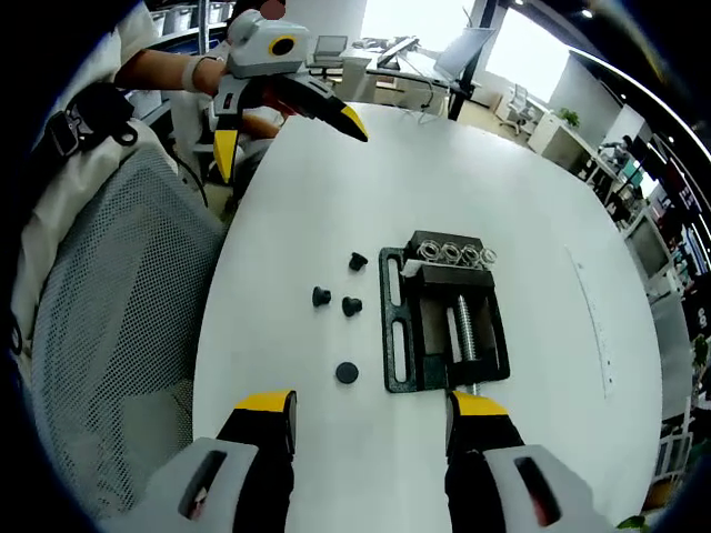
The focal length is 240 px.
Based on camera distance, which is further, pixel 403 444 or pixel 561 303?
pixel 561 303

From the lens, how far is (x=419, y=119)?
49.2cm

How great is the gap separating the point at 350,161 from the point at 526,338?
1.185ft

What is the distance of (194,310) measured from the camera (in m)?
0.217

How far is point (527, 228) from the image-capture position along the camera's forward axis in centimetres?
33.9

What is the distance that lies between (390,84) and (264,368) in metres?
4.067

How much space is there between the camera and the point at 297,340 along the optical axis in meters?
0.204

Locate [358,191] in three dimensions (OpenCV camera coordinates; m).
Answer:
(-0.012, -0.125, 0.309)

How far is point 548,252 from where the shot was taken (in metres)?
0.321

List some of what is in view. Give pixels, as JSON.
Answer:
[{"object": "mesh chair", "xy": [112, 332]}]

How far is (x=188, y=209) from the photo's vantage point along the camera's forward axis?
201 mm

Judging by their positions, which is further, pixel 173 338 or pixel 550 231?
pixel 550 231

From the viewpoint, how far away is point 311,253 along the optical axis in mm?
250

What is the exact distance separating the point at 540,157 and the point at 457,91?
0.373 meters

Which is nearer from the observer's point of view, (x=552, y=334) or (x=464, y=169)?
(x=552, y=334)

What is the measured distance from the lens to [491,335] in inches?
8.14

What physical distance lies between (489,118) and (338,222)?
4.574m

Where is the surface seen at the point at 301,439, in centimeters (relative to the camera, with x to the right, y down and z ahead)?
(-5.6, 13.4, 16.2)
